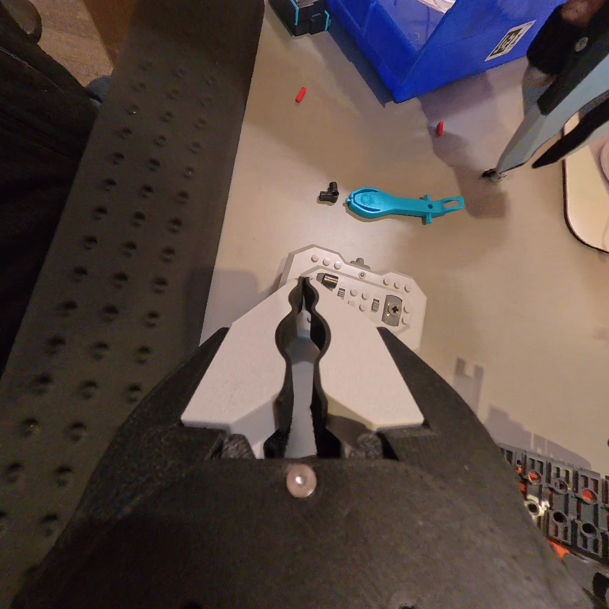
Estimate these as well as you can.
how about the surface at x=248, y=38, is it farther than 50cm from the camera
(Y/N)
N
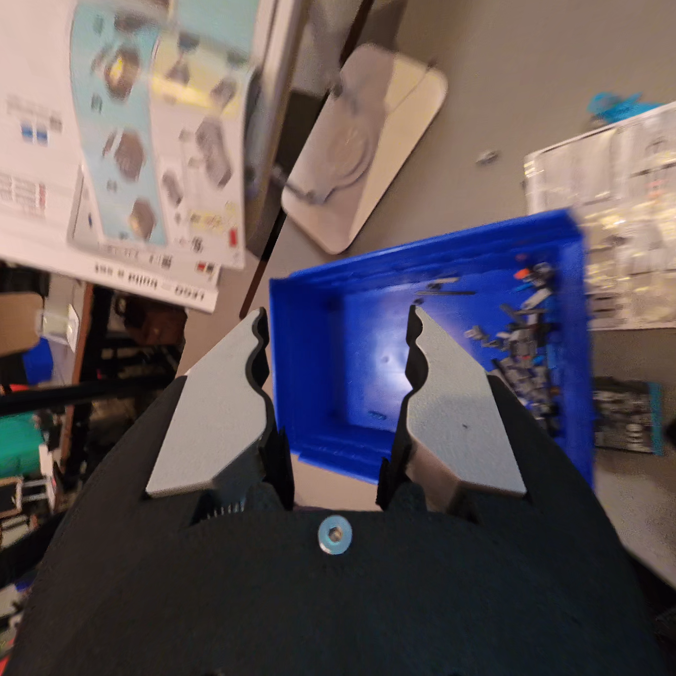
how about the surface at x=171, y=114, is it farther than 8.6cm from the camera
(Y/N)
Y
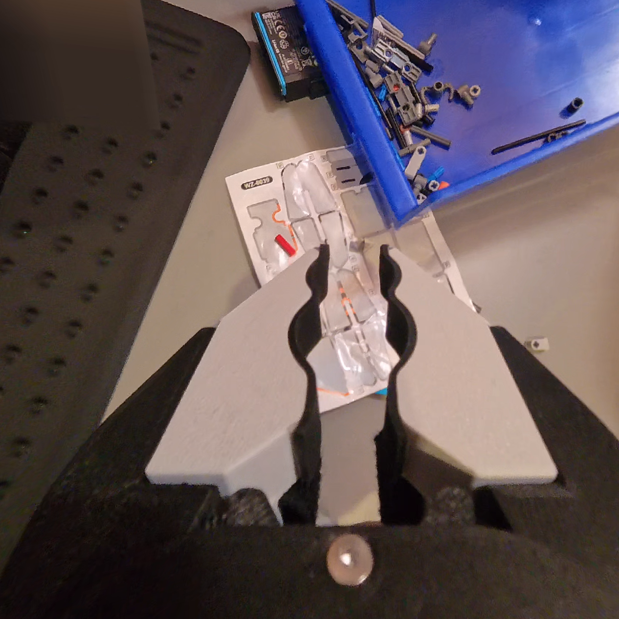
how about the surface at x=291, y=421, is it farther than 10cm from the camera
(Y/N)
N
